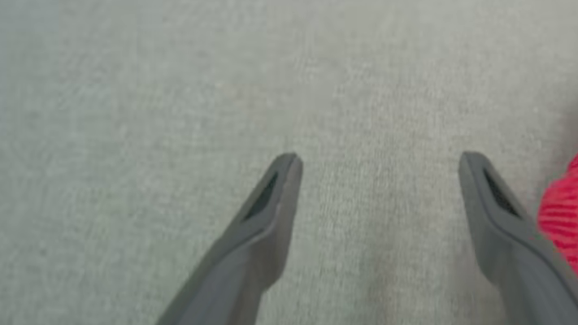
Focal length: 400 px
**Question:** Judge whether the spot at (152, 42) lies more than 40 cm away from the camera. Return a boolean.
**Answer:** False

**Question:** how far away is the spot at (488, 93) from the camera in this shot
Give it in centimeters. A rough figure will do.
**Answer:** 20 cm

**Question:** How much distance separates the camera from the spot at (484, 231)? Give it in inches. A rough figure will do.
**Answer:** 3 in

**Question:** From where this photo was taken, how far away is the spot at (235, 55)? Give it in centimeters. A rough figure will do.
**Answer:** 21 cm

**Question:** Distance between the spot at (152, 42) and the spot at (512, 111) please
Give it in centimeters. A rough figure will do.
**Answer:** 19 cm

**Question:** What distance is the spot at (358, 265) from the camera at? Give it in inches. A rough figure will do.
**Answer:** 6 in

